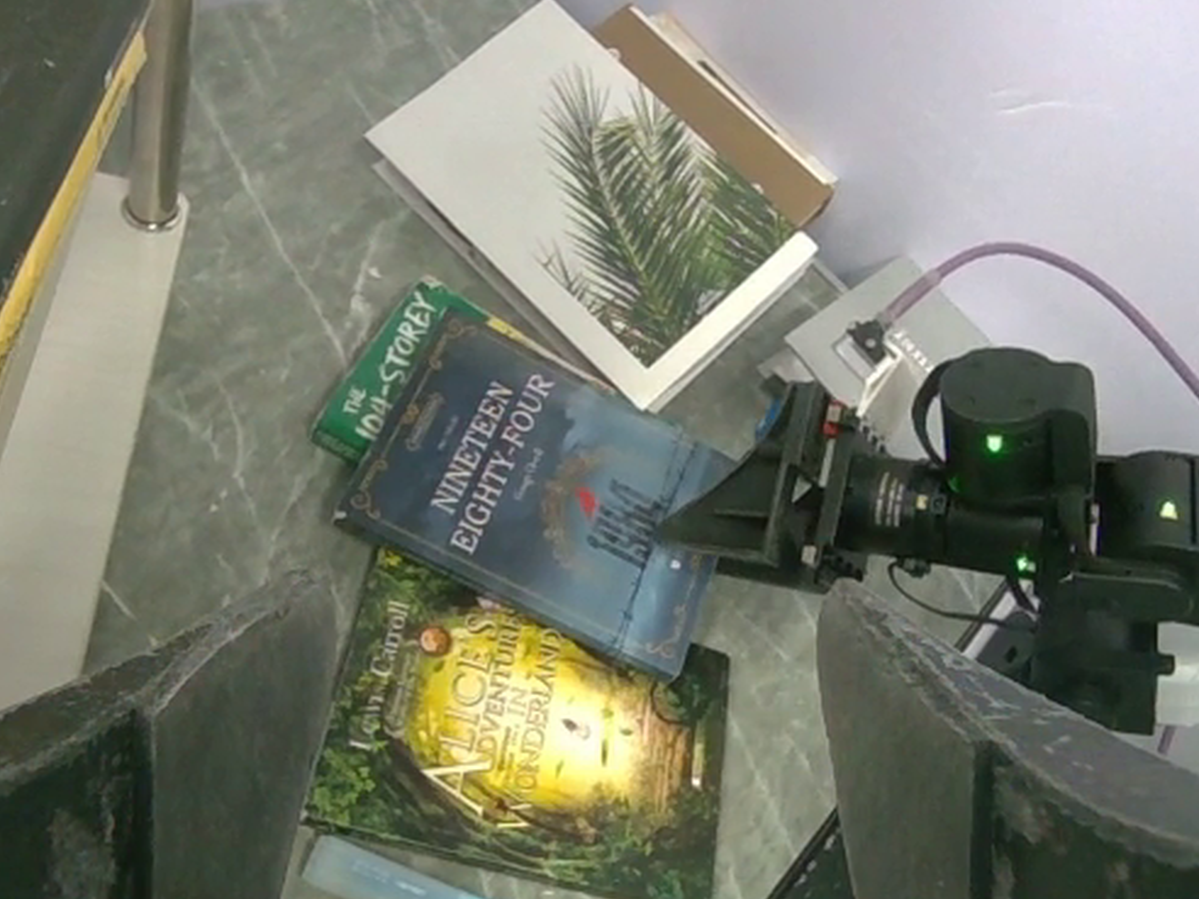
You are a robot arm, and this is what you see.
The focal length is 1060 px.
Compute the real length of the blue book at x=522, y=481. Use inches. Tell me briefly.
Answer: close to 8.2 inches
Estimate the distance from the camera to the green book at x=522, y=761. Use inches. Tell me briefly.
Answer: Estimated at 21.7 inches.
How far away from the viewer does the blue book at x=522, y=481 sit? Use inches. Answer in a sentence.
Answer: Its depth is about 24.0 inches.
